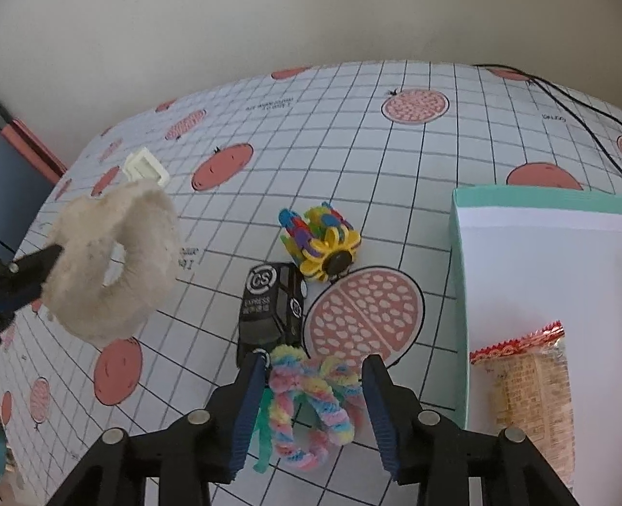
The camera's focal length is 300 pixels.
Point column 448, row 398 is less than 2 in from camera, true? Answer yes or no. No.
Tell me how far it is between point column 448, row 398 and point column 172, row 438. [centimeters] Roughly 12.4 cm.
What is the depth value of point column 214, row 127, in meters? Roughly 0.344 m.
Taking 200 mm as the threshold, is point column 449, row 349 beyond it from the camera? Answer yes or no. No.
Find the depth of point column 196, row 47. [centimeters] Roughly 45.1 cm.
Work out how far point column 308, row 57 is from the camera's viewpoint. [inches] Roughly 16.7 in.
